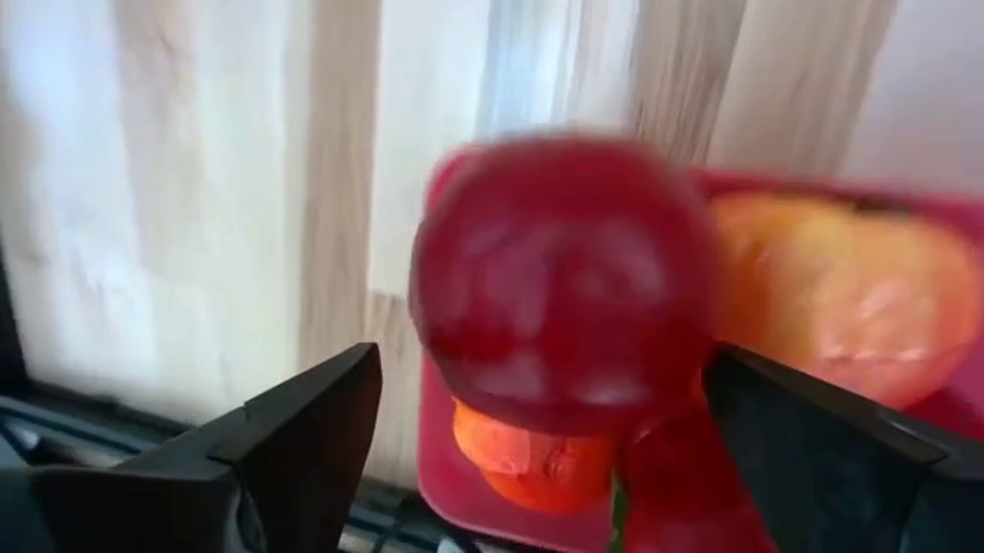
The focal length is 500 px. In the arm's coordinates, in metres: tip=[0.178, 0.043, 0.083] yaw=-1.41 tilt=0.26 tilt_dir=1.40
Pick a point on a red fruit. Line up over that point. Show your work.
Red fruit: pixel (561, 275)
Going straight down, the gripper lands at: (542, 368)
Gap right in the picture ≈ 0.005 m
Gap up in the picture ≈ 0.024 m
Picture right, in the arm's axes = (cos(yaw), sin(yaw)) = (cos(-1.41), sin(-1.41)) = (0.160, -0.987)
Picture up, in the arm's axes = (-sin(yaw), cos(yaw)) = (0.987, 0.160)
Move = gap right × picture right + gap up × picture up = 0.005 × (0.160, -0.987) + 0.024 × (0.987, 0.160) = (0.024, -0.001) m
Goal = tip + move = (0.178, 0.043) + (0.024, -0.001) = (0.202, 0.042) m
Distance to move = √(0.024² + (-0.001)²) = 0.024 m
Lined up to begin with (within 0.02 m)? 0.024 ≥ 0.02, so no
